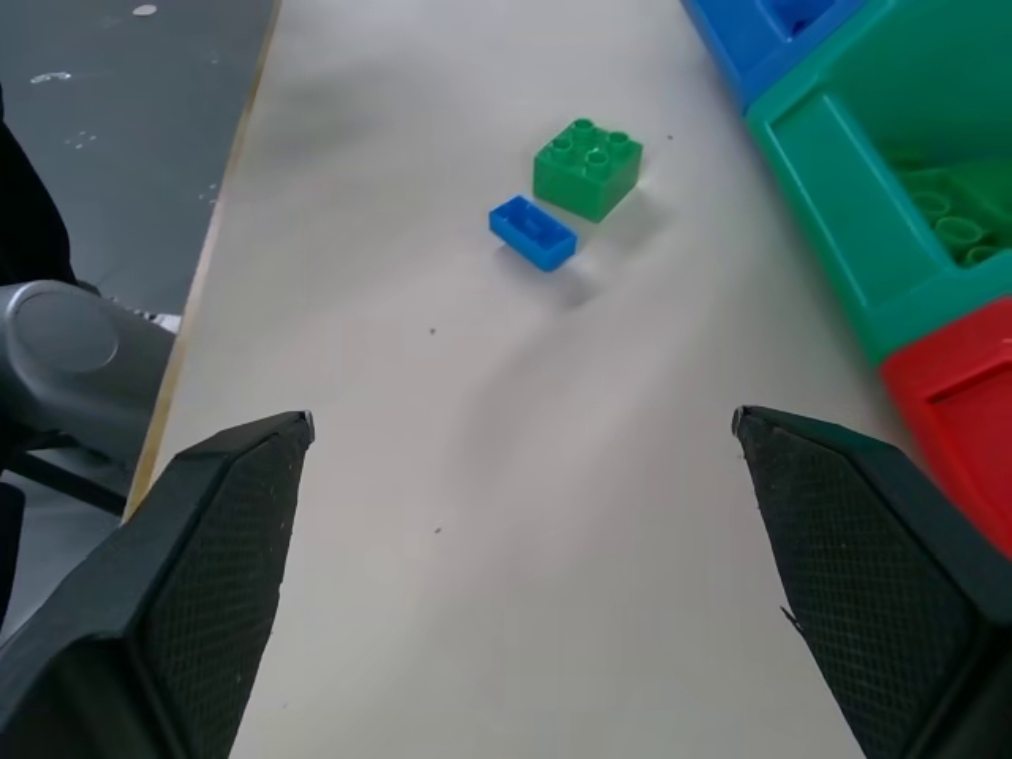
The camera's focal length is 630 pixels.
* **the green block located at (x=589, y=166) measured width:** 4.0 cm
